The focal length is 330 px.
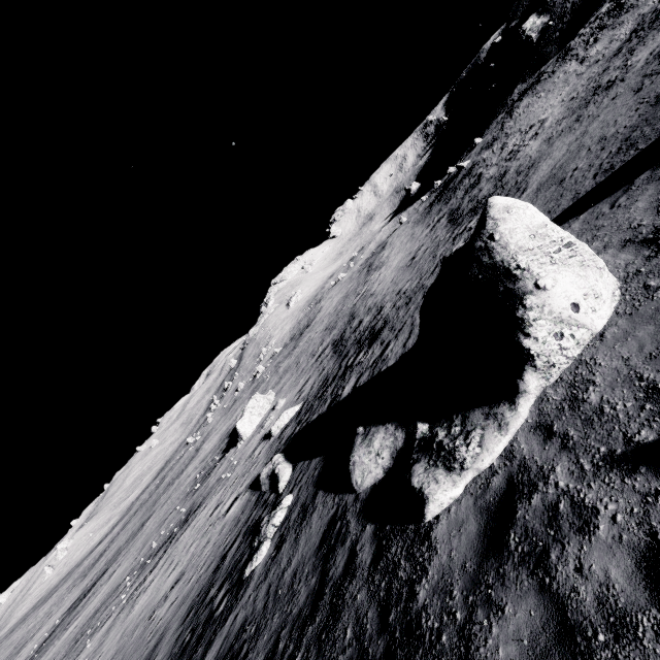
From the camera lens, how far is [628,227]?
742cm

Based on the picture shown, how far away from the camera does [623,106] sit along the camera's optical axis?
14.3 meters

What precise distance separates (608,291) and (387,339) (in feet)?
41.8

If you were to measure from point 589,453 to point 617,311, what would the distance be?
2909 mm

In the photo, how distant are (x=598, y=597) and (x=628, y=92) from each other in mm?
21341

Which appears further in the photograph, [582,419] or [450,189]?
[450,189]

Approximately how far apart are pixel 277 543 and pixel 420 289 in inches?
631

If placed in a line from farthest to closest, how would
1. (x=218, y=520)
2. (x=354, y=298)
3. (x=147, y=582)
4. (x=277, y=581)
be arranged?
(x=354, y=298) > (x=147, y=582) > (x=218, y=520) > (x=277, y=581)

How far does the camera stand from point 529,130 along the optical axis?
3219 centimetres

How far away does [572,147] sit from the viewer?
1614 cm

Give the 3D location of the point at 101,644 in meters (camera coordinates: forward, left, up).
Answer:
(20.19, 13.97, -19.21)

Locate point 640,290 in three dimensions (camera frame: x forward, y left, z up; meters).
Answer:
(5.82, -5.48, 0.70)

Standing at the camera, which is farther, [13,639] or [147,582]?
[13,639]

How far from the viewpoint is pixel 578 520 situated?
13.4 ft

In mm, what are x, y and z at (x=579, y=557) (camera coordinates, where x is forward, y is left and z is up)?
(3811, -2876, -2626)

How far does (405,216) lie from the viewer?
7912 centimetres

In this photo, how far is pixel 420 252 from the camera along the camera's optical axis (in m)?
32.3

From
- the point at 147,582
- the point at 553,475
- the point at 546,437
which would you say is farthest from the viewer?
the point at 147,582

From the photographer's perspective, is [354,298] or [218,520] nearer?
[218,520]

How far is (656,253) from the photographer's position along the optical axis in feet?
20.2

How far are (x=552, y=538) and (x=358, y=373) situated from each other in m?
14.3

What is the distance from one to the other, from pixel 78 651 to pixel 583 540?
1334 inches

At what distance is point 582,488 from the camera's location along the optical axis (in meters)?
4.31
